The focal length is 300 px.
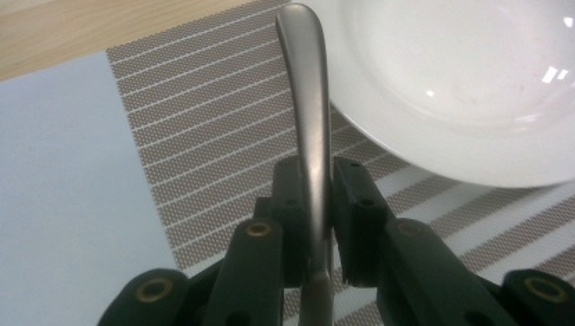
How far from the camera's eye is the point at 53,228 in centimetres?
16.7

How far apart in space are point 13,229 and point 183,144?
10.3 centimetres

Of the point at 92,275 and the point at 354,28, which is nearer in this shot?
the point at 92,275

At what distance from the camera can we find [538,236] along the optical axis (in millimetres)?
167

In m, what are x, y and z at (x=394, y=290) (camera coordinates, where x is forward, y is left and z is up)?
(0.066, -0.024, -0.028)

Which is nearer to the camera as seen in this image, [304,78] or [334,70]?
[304,78]

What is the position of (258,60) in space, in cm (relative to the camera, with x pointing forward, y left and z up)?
(19.8, 1.9, 6.7)

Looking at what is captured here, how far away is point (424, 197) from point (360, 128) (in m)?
0.062

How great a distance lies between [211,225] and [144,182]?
4.7 centimetres

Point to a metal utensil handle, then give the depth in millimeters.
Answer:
(306, 88), 98 millimeters

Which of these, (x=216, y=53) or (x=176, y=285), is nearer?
(x=176, y=285)

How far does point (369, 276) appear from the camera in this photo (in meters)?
0.075

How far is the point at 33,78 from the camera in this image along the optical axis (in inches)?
7.57

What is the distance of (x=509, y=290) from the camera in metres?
0.055

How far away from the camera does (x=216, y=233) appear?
0.545ft

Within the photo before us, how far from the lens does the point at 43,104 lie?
0.615 ft

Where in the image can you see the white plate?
(467, 81)

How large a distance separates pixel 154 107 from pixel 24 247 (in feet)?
0.342

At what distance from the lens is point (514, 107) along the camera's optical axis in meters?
0.180
